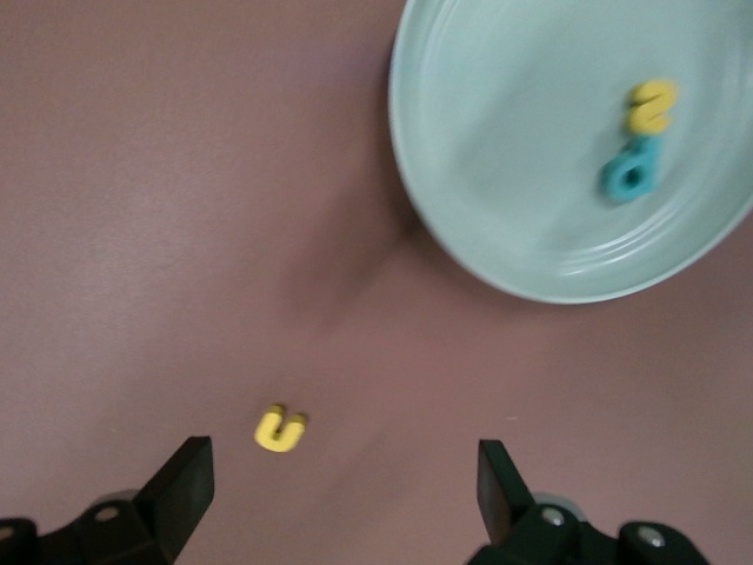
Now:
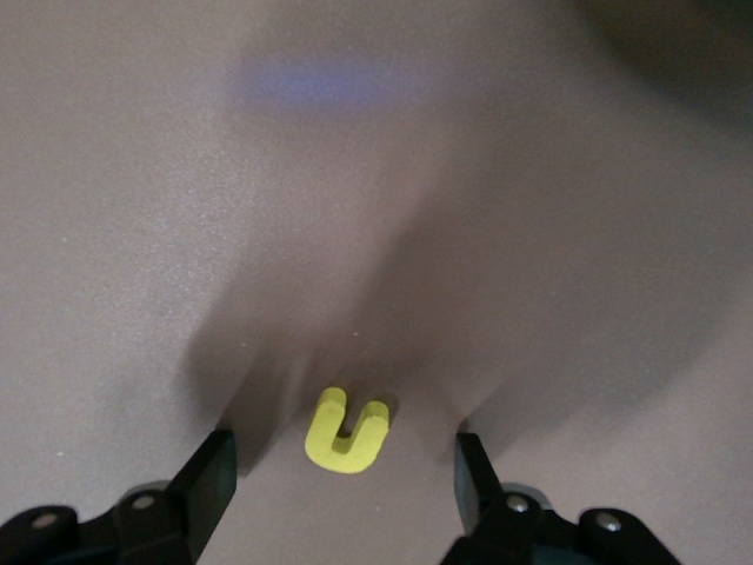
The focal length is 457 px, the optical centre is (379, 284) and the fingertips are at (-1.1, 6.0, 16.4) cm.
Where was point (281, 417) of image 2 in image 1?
[240, 418]
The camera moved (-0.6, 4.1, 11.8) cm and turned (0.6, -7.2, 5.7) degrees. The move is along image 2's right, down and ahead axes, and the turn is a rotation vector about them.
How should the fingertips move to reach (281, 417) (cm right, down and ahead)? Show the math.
Match in image 1: (240, 418)
Lens distortion: small
Corrected for the turn = (240, 418) rotated by (-0.6, 7.2, -5.7) degrees = (314, 429)
Shift in x = 314 - 281 = 33 px
Pixels from centre = 314 - 379 = -65 px
Depth = (focal length × move right - pixels from centre × move ahead) / shift = (457 × (-0.6) - (-65) × 11.8) / 33 = (-274.2 - (-767)) / 33 = 492.8 / 33 = 14.9 cm
Right of the camera = (x - centre x) × depth / focal length = (281 - 379) × 14.9 / 457 = -3.2 cm
Down from the camera = (y - centre y) × depth / focal length = (417 - 284) × 14.9 / 457 = 4.3 cm
From the fingertips = (right, down, depth) - fingertips = (-3.2, 4.3, 14.9) - (-1.1, 6.0, 16.4) = (-2.1, -1.7, -1.5) cm
Would closing now pinch that exact spot? no
